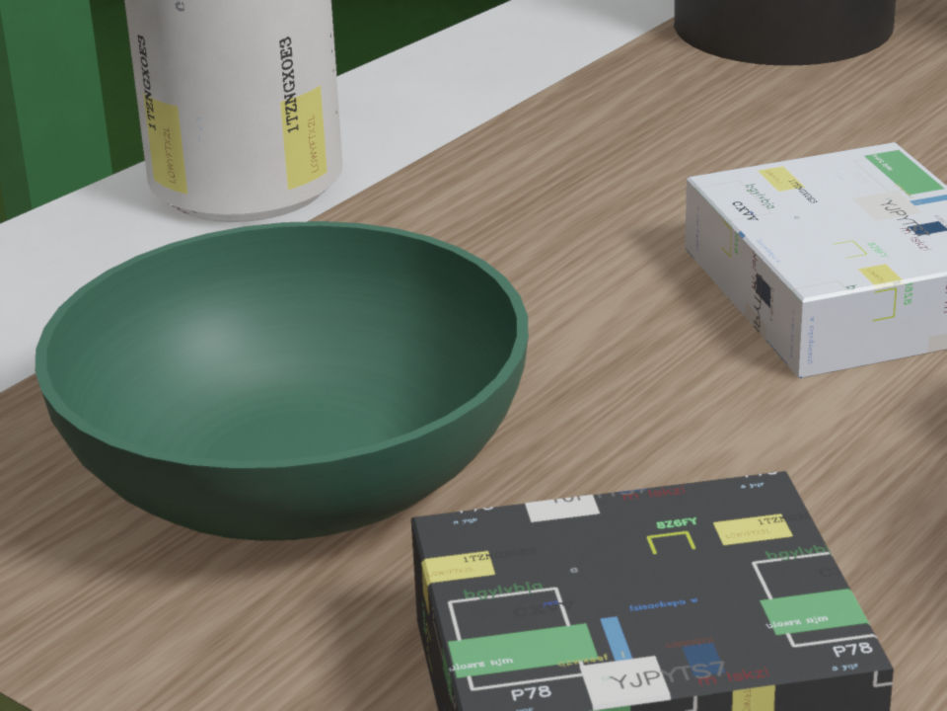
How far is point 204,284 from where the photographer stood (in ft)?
1.93

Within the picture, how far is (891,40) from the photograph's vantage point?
81.1cm

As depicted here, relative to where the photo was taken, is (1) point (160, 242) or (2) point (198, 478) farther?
(1) point (160, 242)

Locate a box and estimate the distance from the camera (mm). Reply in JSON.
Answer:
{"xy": [829, 255], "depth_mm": 602}

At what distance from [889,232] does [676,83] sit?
18.8 centimetres

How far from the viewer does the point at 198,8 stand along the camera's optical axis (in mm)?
650

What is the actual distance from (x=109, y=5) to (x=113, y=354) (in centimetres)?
306.2

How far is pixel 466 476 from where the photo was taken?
556 mm

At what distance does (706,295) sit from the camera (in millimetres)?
638

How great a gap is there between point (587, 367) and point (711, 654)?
0.583 ft

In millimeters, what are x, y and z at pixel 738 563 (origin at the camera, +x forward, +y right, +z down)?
(464, 60, 47)

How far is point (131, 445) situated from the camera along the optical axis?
1.618 feet

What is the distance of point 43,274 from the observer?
66.6cm

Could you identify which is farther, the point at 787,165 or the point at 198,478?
the point at 787,165

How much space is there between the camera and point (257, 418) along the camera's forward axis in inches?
22.73

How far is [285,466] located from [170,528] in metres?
0.07

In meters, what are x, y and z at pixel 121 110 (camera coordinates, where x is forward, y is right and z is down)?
(3.135, -0.536, -0.373)

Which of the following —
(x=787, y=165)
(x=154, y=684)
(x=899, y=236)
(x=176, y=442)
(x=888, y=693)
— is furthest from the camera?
(x=787, y=165)
